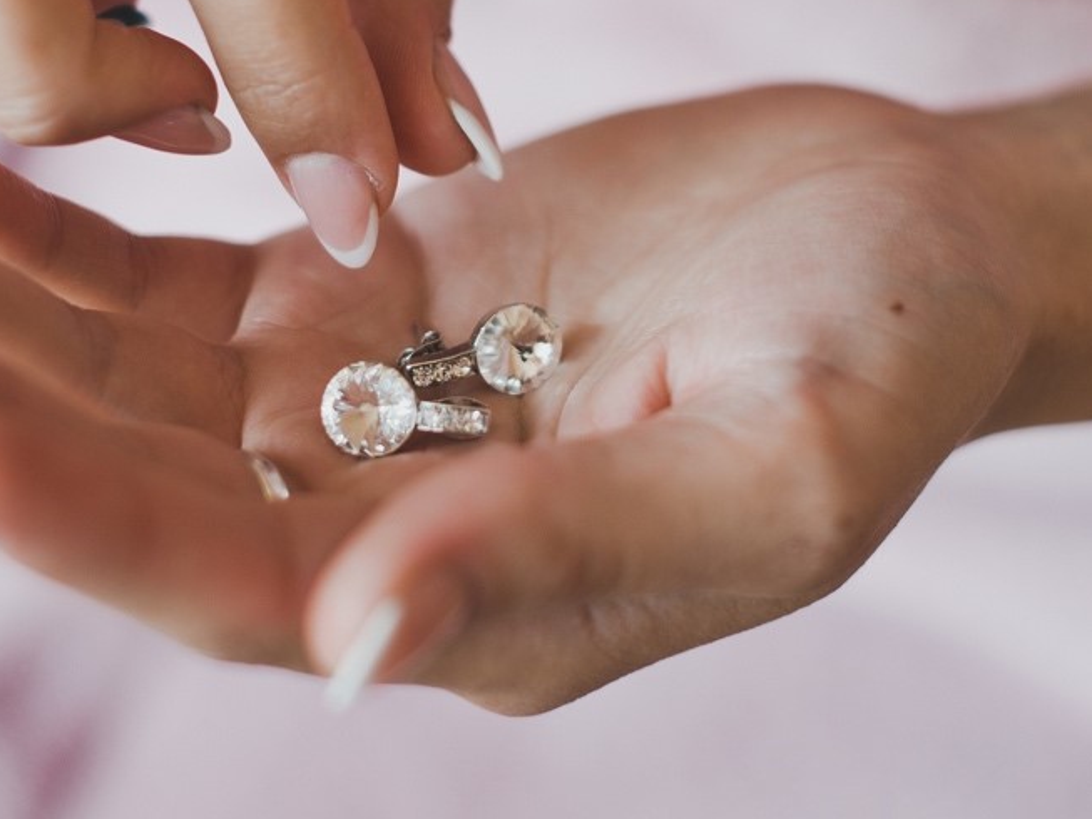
What's the real length of the silver jewelry at [388, 412], longest dimension, in millimetres? Digits only. Answer: 20
What's the minimum gripper opening that fits around the silver jewelry at [388, 412], in millimetres? Digits only. Answer: 10
Looking at this photo, what's the depth of the silver jewelry at [388, 412], in millimetres? Digits only. Answer: 238
